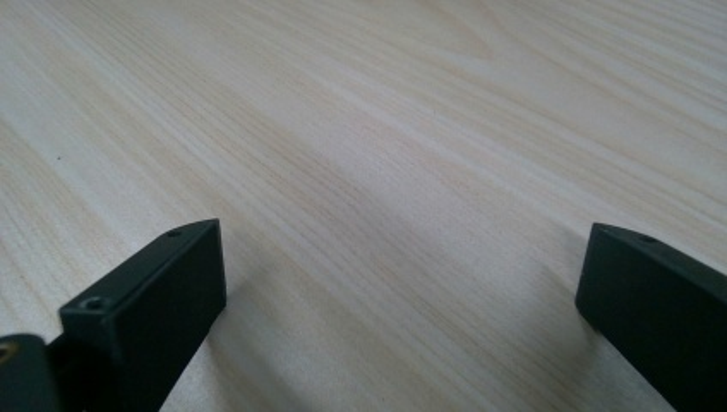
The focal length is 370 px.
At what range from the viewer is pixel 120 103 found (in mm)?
127

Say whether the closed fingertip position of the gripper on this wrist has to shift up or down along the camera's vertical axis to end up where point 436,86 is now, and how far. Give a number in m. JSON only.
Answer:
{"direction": "up", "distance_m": 0.049}

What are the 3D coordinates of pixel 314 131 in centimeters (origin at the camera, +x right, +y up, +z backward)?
(-1.6, 2.4, -12.2)

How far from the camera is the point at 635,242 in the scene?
7.0 cm

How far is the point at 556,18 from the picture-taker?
0.149 meters

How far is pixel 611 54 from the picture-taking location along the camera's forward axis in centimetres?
14.0

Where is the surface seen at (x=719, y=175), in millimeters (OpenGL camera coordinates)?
(111, 9, -115)

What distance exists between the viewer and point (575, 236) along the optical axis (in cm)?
10.6

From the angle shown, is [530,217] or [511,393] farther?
[530,217]

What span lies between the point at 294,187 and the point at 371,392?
60 mm

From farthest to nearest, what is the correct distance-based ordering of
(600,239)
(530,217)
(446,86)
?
(446,86)
(530,217)
(600,239)

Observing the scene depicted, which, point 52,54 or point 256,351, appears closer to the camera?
point 256,351

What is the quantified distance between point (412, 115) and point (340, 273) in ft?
0.194

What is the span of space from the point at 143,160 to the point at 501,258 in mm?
112

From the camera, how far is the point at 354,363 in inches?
3.54

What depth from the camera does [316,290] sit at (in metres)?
0.098

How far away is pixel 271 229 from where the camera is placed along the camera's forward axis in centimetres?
10.6

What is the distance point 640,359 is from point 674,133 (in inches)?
3.63

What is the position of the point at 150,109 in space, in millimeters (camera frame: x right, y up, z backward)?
(-72, 33, -126)

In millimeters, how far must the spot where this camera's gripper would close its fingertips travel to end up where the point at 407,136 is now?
31

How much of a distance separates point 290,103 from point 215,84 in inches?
1.13

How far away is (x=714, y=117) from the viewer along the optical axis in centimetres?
12.6

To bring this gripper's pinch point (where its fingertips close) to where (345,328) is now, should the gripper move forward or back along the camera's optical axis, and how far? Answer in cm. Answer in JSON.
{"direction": "back", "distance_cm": 1.9}

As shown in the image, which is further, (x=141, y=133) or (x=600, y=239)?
(x=141, y=133)

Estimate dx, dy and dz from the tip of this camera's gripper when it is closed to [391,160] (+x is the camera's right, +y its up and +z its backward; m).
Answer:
(0.000, 0.021, -0.005)

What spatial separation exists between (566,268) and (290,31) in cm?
12.7

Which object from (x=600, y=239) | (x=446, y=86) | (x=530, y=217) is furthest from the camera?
(x=446, y=86)
